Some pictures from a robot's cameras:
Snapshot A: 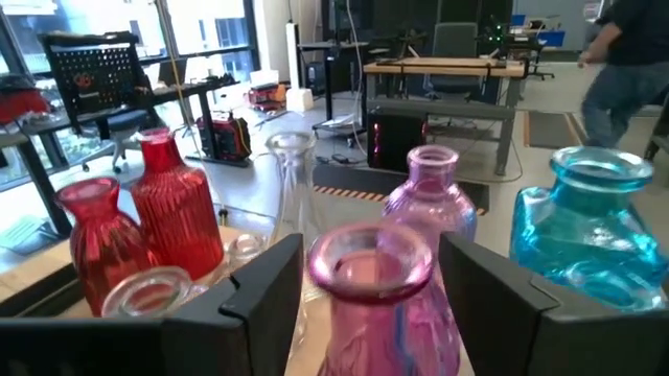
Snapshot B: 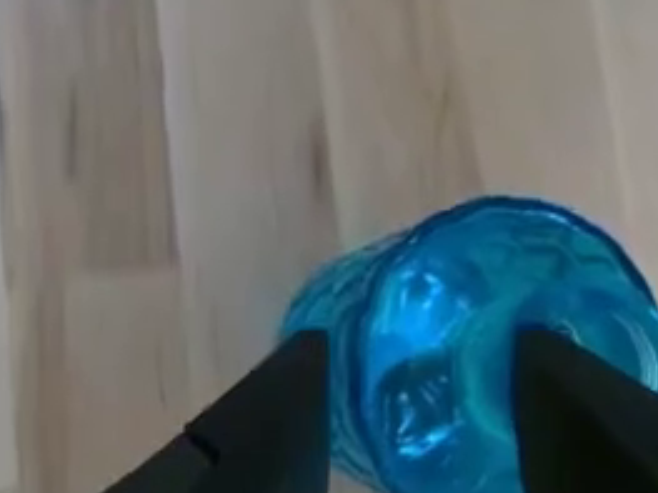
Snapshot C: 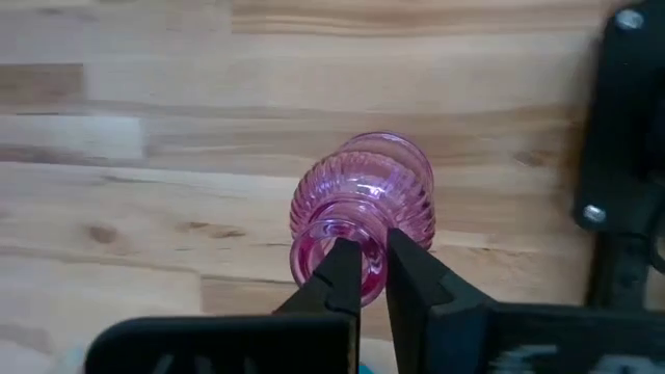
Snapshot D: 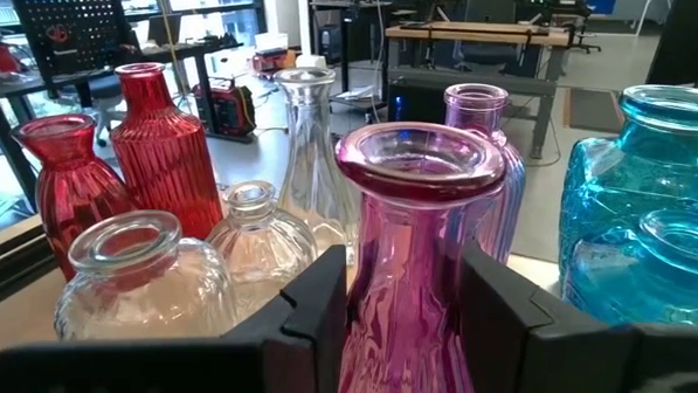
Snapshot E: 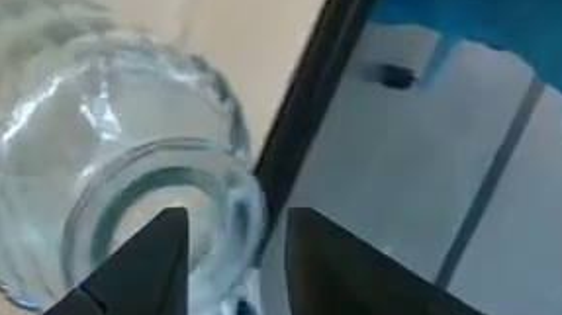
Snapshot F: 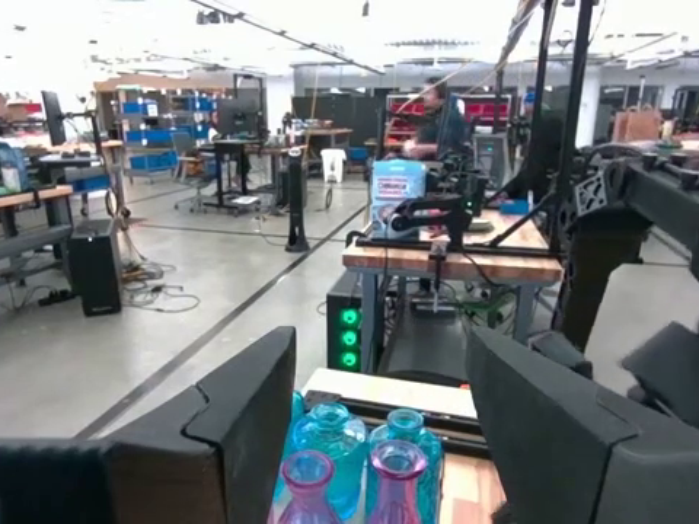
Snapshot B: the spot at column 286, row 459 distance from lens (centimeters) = 7
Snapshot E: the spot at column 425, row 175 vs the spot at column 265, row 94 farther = spot at column 425, row 175
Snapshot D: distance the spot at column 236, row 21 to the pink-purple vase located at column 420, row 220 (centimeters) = 532
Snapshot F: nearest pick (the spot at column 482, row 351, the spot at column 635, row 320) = spot at column 482, row 351
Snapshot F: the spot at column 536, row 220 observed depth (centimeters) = 218
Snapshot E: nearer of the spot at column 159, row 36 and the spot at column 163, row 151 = spot at column 163, row 151
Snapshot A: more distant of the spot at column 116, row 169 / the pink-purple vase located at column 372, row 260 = spot at column 116, row 169
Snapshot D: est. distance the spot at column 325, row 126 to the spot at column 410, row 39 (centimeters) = 303
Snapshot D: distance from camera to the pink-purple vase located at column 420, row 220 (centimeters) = 8
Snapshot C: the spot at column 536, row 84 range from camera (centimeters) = 21
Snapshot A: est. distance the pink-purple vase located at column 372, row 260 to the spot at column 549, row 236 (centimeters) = 14
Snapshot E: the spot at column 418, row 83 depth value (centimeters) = 135
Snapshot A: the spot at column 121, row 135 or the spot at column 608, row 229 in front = spot at column 608, row 229
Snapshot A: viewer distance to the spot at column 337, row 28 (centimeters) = 329
